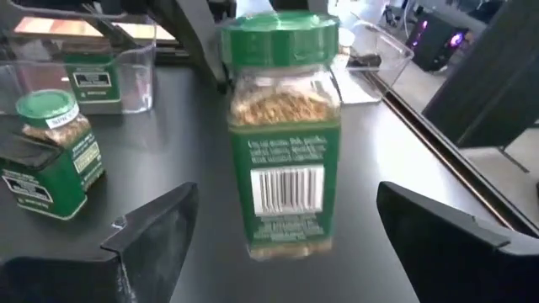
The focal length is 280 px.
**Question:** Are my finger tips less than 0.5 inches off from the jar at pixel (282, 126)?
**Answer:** No.

